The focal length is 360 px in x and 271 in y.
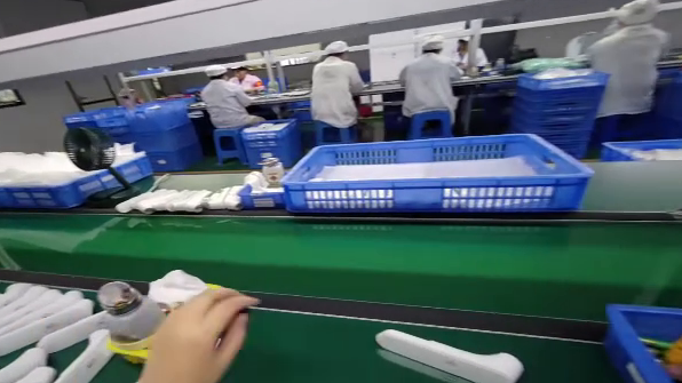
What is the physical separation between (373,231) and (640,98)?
0.88m

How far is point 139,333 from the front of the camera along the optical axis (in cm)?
31.6

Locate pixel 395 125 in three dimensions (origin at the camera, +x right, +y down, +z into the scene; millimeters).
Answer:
(214, -355, 1557)

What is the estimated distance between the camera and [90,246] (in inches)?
24.94

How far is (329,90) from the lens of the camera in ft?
4.42

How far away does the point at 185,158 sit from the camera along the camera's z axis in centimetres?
133.0

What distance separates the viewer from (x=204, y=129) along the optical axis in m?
1.40

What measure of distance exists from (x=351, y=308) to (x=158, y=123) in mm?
1162

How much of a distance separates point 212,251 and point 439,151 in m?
0.49

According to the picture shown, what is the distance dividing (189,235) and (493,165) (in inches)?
22.89

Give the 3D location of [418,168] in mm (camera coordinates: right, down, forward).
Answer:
(147, -56, 735)

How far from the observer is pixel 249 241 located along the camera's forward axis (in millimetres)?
605

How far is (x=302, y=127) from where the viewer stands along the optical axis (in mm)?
1437

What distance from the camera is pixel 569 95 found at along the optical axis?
1072 millimetres

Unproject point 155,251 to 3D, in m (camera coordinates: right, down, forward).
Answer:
(-0.348, 0.149, 0.621)

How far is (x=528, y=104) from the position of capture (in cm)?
112.6
